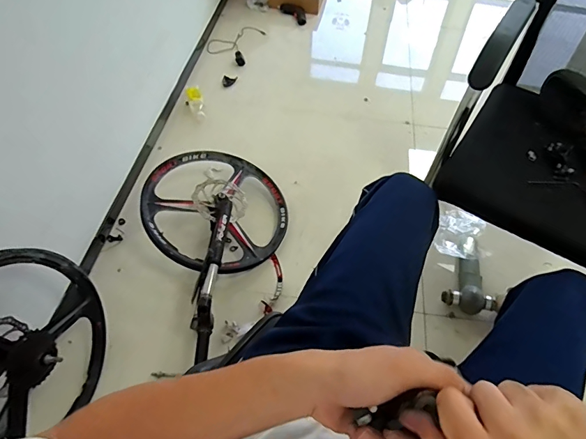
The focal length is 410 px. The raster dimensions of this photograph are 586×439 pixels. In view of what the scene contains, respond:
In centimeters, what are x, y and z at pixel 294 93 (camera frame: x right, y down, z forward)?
(1.0, -52.4, 172.2)

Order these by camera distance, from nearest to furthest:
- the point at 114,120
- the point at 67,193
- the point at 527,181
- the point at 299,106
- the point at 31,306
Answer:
the point at 527,181
the point at 31,306
the point at 67,193
the point at 114,120
the point at 299,106

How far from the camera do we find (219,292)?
1.14 metres

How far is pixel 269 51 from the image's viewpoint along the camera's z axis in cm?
185.2

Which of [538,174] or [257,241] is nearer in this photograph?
[538,174]

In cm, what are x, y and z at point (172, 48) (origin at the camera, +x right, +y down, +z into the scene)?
(-43.9, -62.9, 154.7)

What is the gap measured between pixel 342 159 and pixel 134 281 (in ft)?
2.57

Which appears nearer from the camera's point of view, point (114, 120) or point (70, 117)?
point (70, 117)

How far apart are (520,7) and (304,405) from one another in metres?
0.88

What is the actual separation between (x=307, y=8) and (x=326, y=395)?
2.10m

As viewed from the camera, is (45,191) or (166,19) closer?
(45,191)

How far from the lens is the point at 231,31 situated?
191.1 centimetres

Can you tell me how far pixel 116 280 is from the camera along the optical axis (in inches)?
45.23

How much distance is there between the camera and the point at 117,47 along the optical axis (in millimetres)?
1228

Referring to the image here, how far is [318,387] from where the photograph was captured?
306 mm

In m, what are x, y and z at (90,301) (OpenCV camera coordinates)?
(-0.455, 0.185, 0.962)

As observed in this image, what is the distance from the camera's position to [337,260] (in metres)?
0.57

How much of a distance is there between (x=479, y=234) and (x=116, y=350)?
1.05 m

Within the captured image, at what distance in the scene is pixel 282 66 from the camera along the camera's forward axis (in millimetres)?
1834

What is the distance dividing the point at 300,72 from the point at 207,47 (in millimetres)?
427

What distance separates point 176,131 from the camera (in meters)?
1.54

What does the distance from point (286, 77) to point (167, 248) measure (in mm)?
1037

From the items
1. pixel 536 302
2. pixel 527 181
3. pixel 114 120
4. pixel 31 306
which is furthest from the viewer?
pixel 114 120
